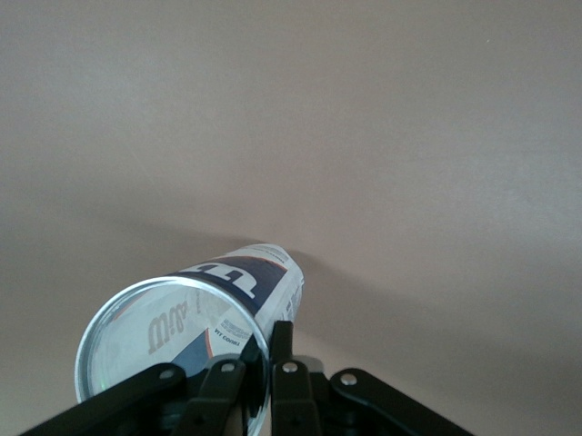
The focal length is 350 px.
1. I'm checking: point x=101, y=374 further than 96mm from the camera? True or false?
true
2. What is the distance between point x=23, y=139 and point x=32, y=312, measured point to point? Reply in plain English.
That's roughly 186mm.
3. Distance between point x=101, y=374 and point x=389, y=85 please
Reply in plain English.
They're about 311mm apart.
4. Of point x=32, y=312 and point x=554, y=310, which one is farther from the camera? Reply in plain English.
Point x=32, y=312 is deeper.
5. closer to camera: point x=559, y=101 or point x=23, y=139? Reply in plain English.
Point x=559, y=101 is nearer.
